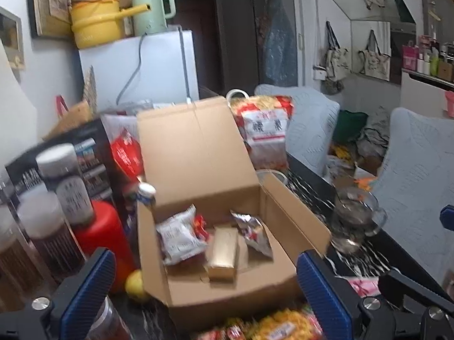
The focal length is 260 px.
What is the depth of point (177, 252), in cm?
43.1
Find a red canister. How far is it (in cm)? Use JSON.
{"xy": [106, 231], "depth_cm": 36.6}
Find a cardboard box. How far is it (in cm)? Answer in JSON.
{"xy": [196, 160], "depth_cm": 55.1}
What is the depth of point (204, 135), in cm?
58.1
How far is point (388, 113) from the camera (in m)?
1.741
